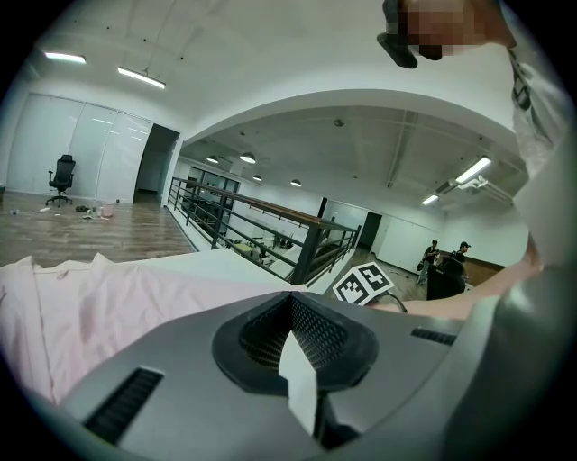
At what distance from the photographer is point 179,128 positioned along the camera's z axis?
9.711 ft

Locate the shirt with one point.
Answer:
(91,316)

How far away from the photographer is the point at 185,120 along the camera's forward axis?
9.474ft
